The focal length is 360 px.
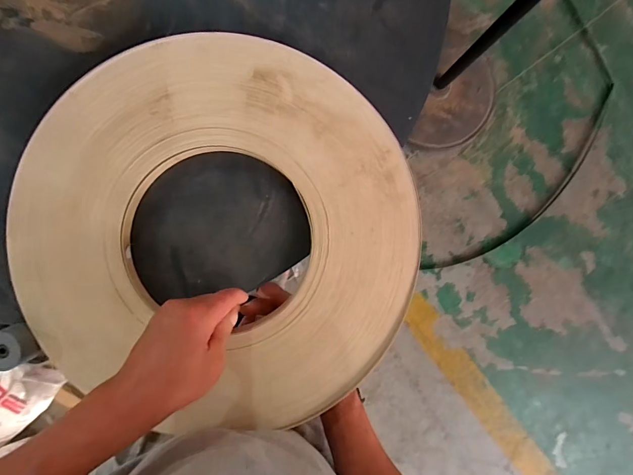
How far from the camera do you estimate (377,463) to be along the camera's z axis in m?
0.384

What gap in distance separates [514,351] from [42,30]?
1.546m

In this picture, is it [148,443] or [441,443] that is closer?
[148,443]

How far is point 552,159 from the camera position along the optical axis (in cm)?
133.6

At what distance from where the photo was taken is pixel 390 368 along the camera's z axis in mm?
1226

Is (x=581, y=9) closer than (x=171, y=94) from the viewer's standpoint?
No

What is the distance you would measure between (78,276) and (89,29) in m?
0.261

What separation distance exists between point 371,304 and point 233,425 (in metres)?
0.197

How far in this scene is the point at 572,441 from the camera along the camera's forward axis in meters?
1.395

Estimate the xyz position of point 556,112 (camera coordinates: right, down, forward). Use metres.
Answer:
(0.893, -0.465, 1.342)

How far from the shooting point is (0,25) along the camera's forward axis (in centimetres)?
36.3

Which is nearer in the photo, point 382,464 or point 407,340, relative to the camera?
point 382,464

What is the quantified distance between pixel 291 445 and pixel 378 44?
0.423 m

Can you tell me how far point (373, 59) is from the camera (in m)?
0.388

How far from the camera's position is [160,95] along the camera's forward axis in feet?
1.176

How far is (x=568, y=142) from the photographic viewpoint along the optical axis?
53.37 inches

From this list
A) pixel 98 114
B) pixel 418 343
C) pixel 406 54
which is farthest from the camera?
pixel 418 343

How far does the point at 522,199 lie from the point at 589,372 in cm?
70.8

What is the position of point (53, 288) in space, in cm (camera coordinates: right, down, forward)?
(-27.3, 5.3, 36.2)

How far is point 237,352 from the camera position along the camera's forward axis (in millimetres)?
371

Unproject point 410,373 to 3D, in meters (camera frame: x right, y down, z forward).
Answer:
(0.352, 0.510, 1.338)

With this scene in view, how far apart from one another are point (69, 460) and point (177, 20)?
0.408m

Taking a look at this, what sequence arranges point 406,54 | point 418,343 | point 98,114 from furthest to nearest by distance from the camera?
1. point 418,343
2. point 406,54
3. point 98,114
